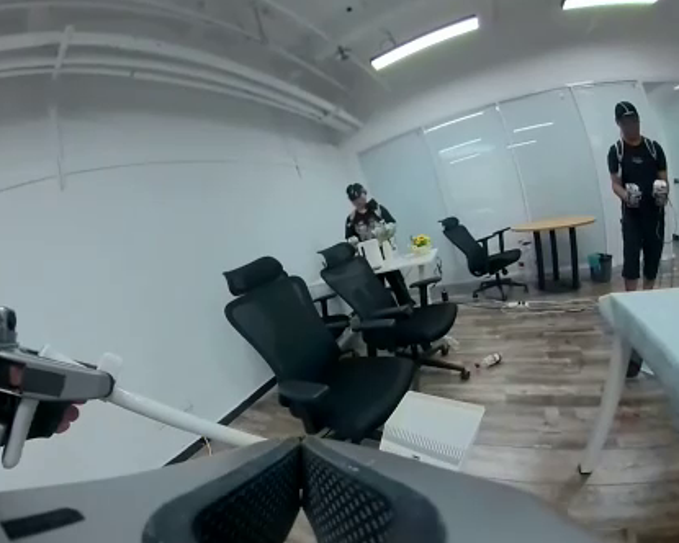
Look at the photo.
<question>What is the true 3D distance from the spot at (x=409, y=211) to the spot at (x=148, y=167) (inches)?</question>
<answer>approx. 125.5 in</answer>
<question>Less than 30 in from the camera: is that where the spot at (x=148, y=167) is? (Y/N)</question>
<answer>N</answer>
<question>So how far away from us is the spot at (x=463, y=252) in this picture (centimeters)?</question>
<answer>approx. 284.1 cm</answer>
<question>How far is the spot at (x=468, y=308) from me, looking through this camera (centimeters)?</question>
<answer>approx. 259.6 cm</answer>
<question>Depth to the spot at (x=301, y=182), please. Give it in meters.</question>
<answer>approx. 2.910 m</answer>
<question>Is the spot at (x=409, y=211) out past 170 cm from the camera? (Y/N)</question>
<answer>Y</answer>
